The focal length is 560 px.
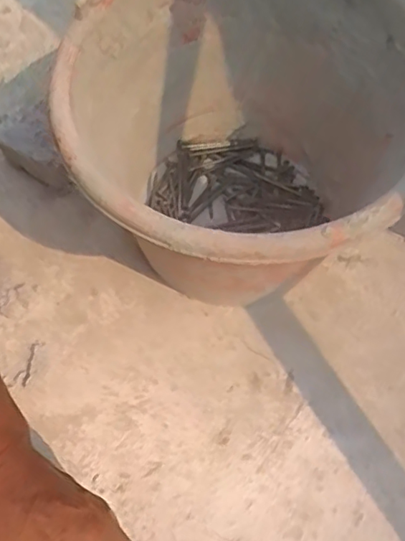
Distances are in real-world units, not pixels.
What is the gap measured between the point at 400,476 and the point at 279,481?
0.097 metres

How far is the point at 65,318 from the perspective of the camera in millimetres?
504

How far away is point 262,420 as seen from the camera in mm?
467

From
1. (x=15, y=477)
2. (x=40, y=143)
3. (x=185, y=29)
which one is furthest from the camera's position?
(x=40, y=143)

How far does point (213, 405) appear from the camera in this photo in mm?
474

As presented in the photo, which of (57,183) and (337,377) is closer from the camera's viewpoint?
(337,377)

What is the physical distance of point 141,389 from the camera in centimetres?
47.9

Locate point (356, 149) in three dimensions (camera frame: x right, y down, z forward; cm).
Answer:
(13.7, -10.8, 50.4)

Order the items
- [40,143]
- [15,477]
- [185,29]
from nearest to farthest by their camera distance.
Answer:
[15,477] < [185,29] < [40,143]

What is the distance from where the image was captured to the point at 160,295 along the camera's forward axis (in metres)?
0.514

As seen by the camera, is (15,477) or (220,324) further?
(220,324)

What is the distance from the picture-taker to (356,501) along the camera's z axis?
446 mm

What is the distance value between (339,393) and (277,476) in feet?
0.288

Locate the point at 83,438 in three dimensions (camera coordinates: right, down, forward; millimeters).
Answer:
(-98, 138, 459)

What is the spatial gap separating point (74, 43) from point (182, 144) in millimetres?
191

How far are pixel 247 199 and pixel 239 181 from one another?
0.023m

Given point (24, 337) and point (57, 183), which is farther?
point (57, 183)

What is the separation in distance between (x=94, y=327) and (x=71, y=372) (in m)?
0.045

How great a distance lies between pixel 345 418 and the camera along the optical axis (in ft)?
1.547

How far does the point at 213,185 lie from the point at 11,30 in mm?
325

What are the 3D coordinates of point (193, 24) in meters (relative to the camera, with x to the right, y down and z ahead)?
(-0.008, -0.210, 0.478)

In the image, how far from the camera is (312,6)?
1.484ft

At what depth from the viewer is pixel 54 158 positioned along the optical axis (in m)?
0.534
